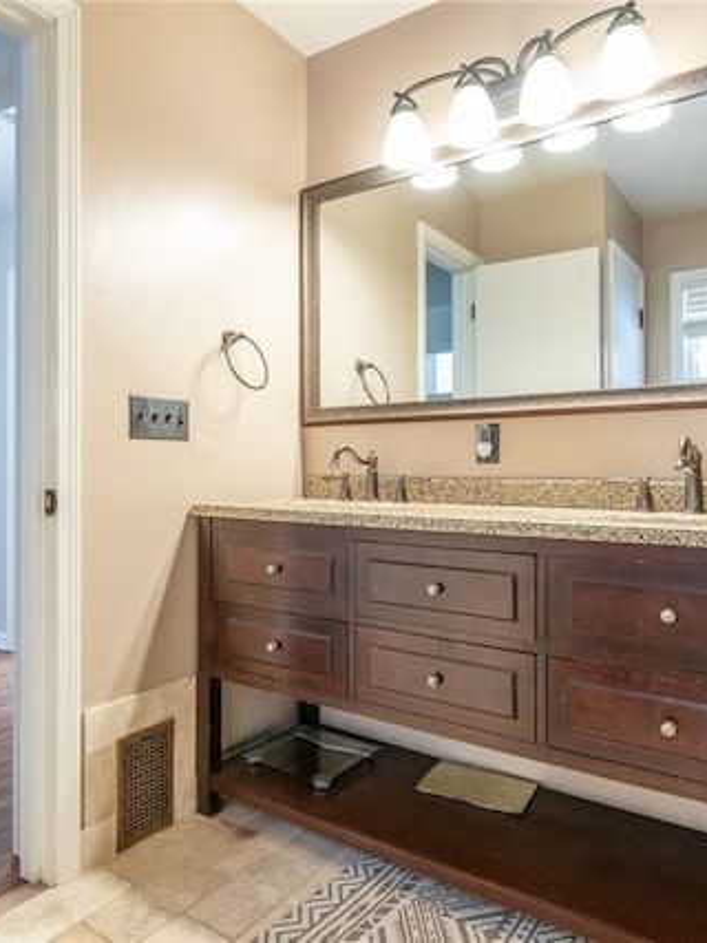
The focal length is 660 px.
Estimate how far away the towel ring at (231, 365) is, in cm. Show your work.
Edges: (228, 329), (259, 391)
True size: about 21.6 cm
Apparent size = sqrt((259 - 228)^2 + (391 - 329)^2) = 69 px
Depth = focal length * true size / apparent size = 660 * 21.6 / 69 = 206.6 cm
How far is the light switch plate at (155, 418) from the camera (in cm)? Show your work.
Edges: (128, 418), (189, 418)
True size: about 16.7 cm
Apparent size = 189 - 128 = 61 px
Depth = focal length * true size / apparent size = 660 * 16.7 / 61 = 180.7 cm
